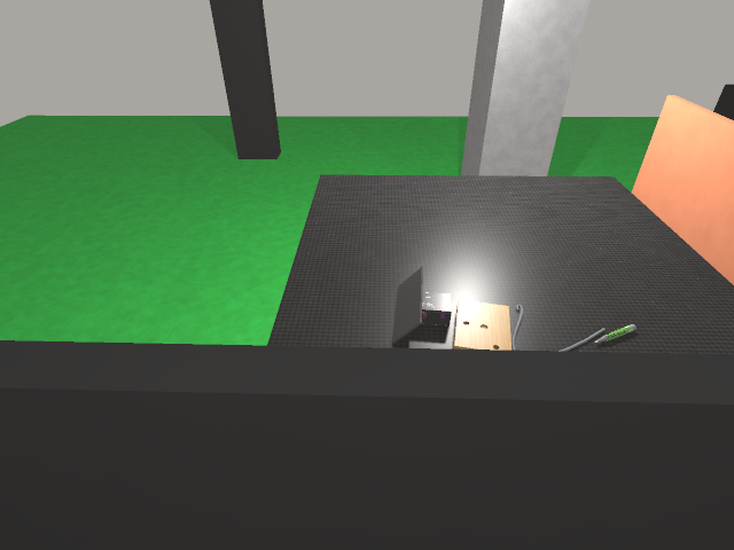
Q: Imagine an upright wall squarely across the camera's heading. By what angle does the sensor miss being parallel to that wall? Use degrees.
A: 35
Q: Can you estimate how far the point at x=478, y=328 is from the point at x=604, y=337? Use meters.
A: 0.23
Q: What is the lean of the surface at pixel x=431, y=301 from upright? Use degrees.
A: 90
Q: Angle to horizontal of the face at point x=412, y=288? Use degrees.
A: 49
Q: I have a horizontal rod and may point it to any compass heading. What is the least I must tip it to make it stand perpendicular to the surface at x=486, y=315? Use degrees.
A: 90
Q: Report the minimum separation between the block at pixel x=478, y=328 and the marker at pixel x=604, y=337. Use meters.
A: 0.15
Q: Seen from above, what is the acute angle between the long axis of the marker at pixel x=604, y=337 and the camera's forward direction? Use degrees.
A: 66
